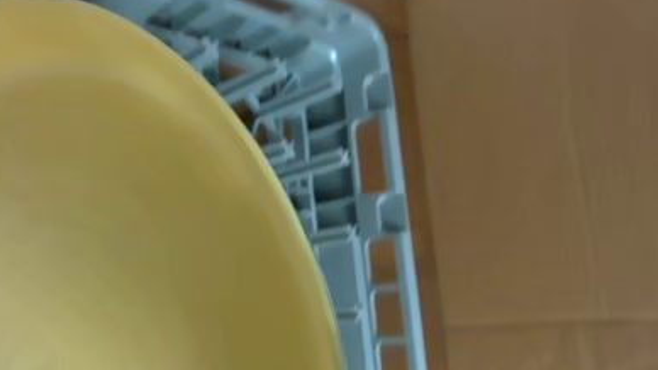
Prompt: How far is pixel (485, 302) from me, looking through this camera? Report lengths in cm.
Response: 58.0 cm.

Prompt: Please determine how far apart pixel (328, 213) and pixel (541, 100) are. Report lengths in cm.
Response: 26.0 cm.

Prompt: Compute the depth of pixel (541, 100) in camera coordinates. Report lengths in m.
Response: 0.551 m.

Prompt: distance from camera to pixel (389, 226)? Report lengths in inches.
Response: 16.4 in.

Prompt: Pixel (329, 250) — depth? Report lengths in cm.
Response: 41.7 cm.

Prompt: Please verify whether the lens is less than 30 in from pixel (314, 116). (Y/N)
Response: Y.

